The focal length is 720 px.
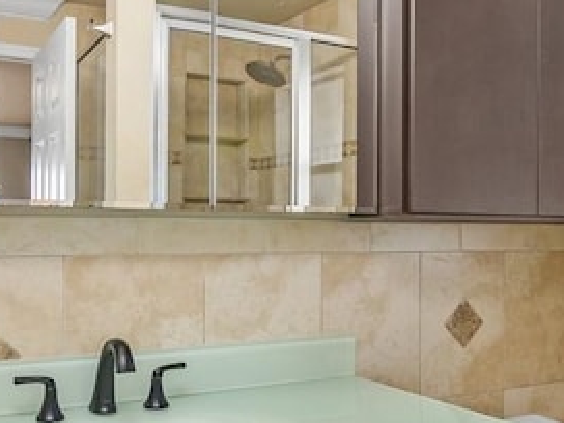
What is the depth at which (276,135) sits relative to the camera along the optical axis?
5.03ft

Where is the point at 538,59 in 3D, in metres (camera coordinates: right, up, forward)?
(0.60, 0.36, 1.72)

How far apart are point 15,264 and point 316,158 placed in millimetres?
660

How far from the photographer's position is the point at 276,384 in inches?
65.1

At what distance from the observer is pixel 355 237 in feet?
5.92

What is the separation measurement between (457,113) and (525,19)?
0.32m

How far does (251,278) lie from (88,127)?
539mm

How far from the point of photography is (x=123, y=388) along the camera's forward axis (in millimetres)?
1478

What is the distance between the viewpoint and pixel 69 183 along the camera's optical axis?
130 centimetres

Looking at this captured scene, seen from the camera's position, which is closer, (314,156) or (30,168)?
(30,168)

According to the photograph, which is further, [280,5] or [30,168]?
[280,5]

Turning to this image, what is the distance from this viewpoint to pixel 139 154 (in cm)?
138

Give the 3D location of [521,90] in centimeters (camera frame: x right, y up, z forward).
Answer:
(55, 28, 168)

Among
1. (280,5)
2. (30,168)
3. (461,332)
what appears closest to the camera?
(30,168)

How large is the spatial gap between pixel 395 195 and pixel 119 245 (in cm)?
59

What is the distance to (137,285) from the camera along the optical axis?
1.53 m

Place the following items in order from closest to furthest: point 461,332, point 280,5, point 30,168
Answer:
point 30,168 < point 280,5 < point 461,332

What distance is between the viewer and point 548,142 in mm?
1733

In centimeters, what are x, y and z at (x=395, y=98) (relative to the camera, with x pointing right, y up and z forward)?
(24, 24, 154)

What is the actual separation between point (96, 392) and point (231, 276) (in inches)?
16.0

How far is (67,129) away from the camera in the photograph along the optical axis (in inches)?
51.5

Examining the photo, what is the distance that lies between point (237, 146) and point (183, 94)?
151mm
